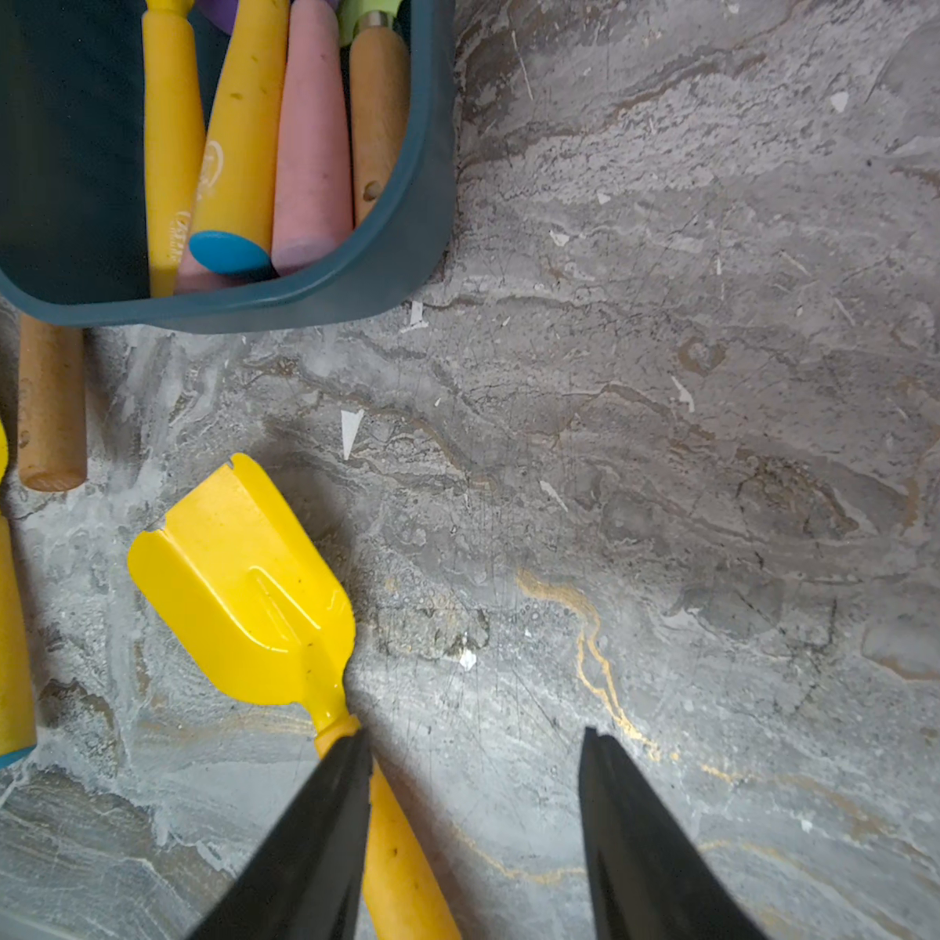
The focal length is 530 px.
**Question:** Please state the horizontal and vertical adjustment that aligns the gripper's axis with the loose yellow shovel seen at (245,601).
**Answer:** It's 9.6 centimeters to the left and 5.5 centimeters down in the gripper's frame.

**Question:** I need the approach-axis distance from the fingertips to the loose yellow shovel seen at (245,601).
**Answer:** 10.4 centimeters along the approach axis.

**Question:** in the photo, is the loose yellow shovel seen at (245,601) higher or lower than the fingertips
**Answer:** In the photo, the loose yellow shovel seen at (245,601) appears higher than the fingertips.

